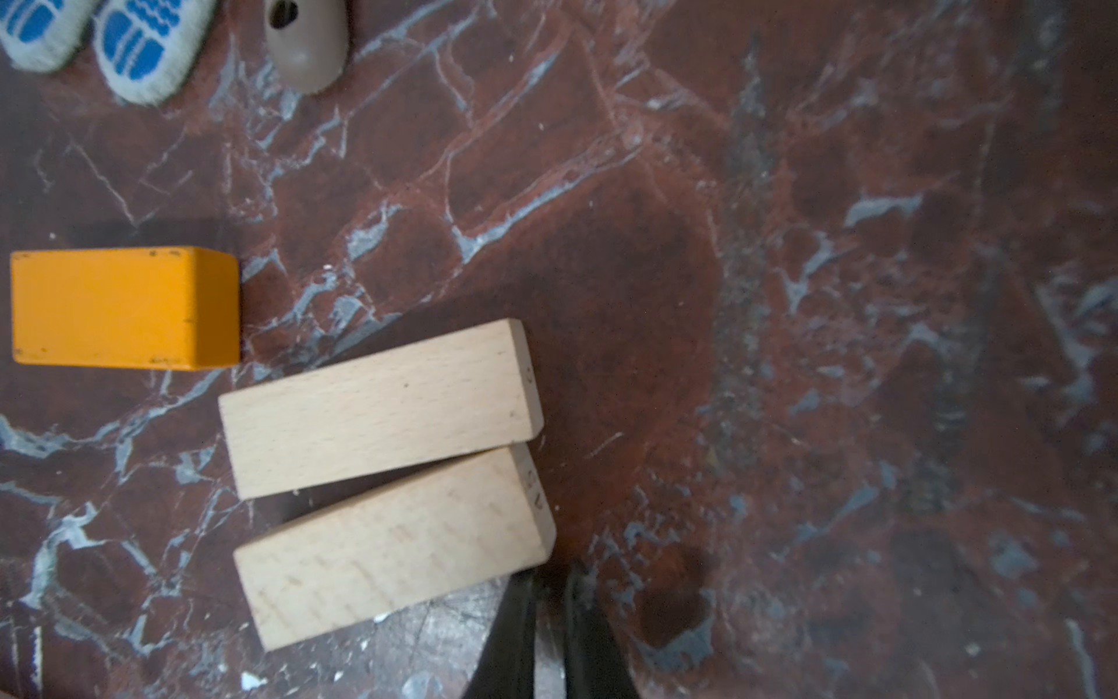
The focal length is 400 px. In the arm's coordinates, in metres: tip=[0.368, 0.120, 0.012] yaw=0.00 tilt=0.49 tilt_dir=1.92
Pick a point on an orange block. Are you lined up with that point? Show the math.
Orange block: pixel (115, 306)
Spot straight below the gripper: (544, 567)
Offset right in the image ~ -0.107 m
Offset up in the image ~ 0.062 m
Image right, in the arm's axes = (cos(yaw), sin(yaw)) = (cos(0.00), sin(0.00)) = (1.000, 0.000)
Image up, in the arm's axes = (-sin(yaw), cos(yaw)) = (0.000, 1.000)
Move = offset right * image right + offset up * image up = -0.107 * (1.000, 0.000) + 0.062 * (0.000, 1.000) = (-0.107, 0.062) m
Target = tip + move = (0.368, 0.120) + (-0.107, 0.062) = (0.261, 0.182) m
Distance to move = sqrt((-0.107)**2 + 0.062**2) = 0.124 m
Lined up (within 0.02 m)? 0.124 >= 0.02, so no
